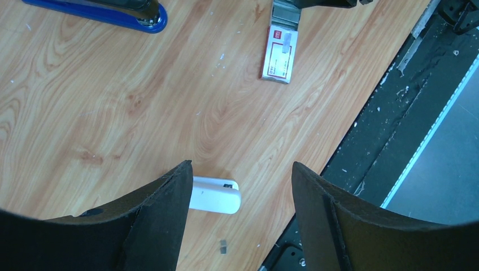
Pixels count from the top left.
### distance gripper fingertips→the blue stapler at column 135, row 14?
about 20.9 centimetres

